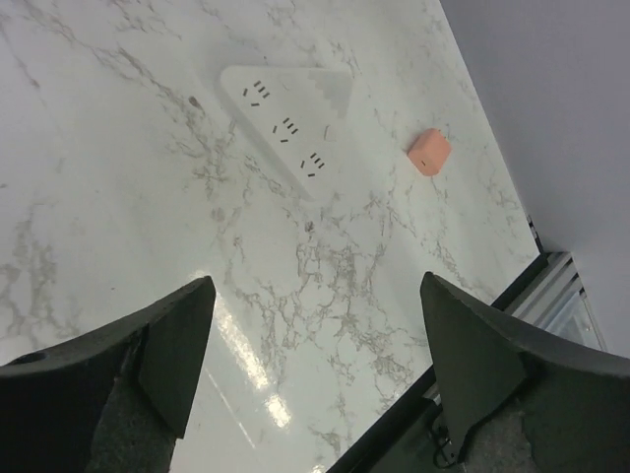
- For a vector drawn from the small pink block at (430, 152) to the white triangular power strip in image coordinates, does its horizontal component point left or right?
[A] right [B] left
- B
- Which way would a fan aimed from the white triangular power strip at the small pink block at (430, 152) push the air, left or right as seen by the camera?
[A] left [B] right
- B
